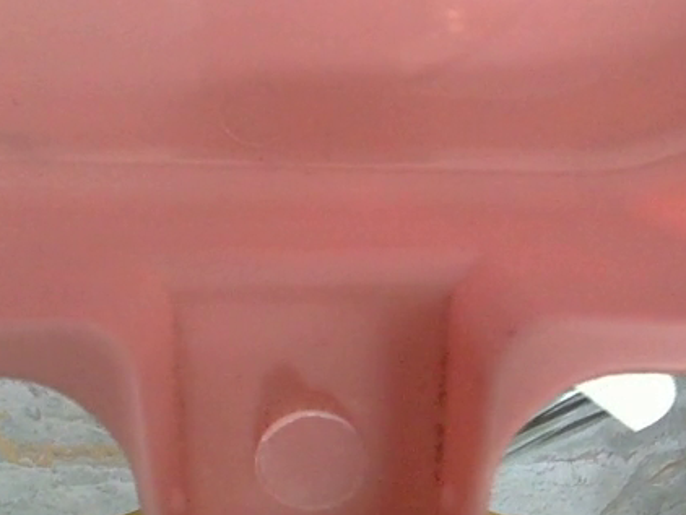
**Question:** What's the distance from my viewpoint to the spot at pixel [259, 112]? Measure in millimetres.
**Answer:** 67 millimetres

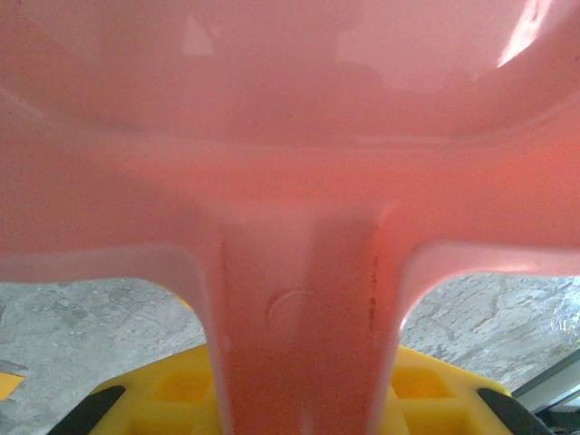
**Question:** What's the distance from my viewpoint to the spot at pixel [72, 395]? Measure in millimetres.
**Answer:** 157 millimetres

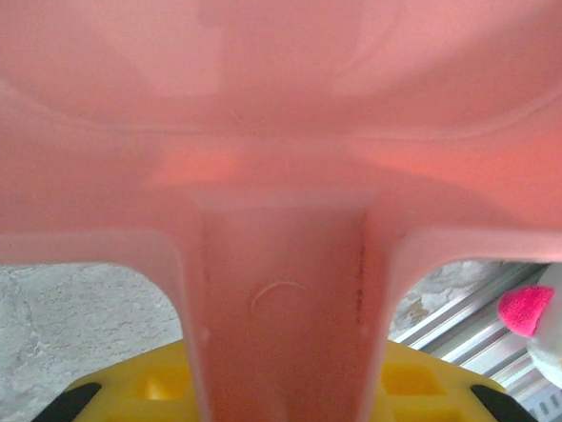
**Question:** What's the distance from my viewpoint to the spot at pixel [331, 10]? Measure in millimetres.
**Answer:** 68 millimetres

